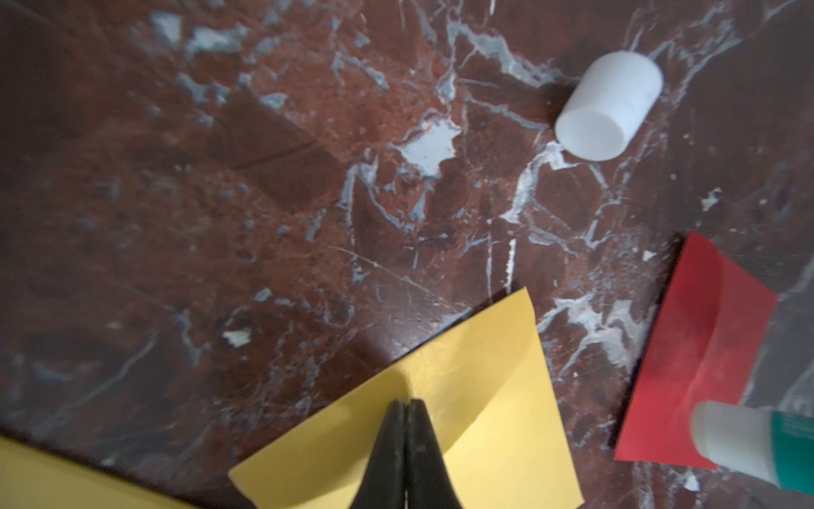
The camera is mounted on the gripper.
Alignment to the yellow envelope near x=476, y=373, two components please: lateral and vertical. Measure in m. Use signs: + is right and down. (+0.027, -0.002)
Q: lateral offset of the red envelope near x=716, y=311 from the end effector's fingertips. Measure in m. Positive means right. +0.158
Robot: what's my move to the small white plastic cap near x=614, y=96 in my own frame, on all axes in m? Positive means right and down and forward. (+0.065, -0.089, +0.037)
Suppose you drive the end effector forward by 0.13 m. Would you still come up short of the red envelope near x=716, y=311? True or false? false
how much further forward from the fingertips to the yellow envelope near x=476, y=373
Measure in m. 0.014
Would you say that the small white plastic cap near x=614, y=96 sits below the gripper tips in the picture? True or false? false
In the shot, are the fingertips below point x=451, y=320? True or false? true
